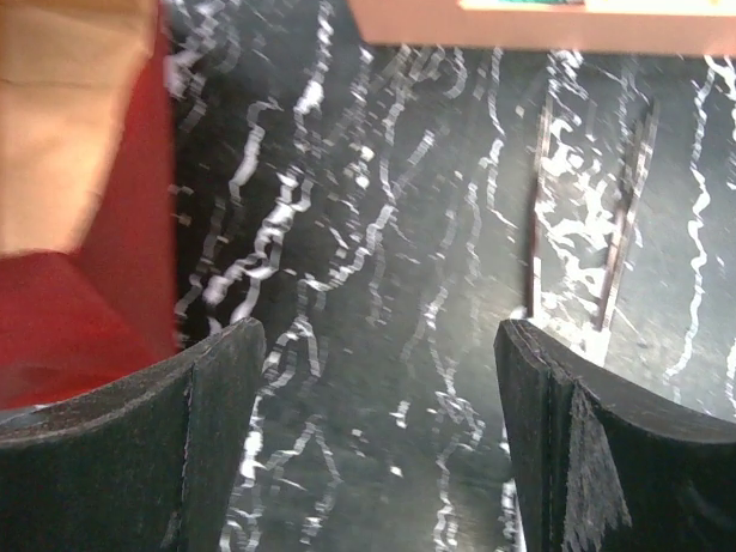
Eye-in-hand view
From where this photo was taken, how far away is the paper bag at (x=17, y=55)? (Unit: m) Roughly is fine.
0.40 m

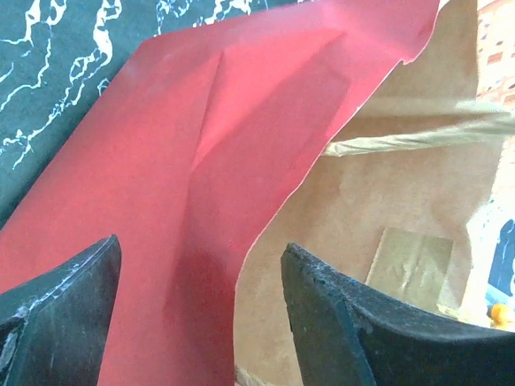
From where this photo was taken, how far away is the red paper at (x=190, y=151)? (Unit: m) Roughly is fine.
0.20 m

